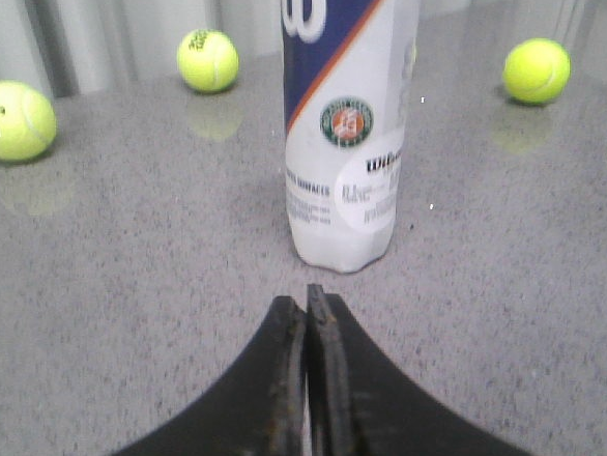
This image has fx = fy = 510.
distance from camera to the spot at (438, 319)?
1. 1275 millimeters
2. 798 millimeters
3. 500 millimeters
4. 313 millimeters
4
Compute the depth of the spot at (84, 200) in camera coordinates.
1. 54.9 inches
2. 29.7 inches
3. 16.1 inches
3
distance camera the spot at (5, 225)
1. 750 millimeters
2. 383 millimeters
2
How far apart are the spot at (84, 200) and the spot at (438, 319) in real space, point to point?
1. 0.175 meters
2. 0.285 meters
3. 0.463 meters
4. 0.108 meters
2
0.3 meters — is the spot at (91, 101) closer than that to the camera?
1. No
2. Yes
1
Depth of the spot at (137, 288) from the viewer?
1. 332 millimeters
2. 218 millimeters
1
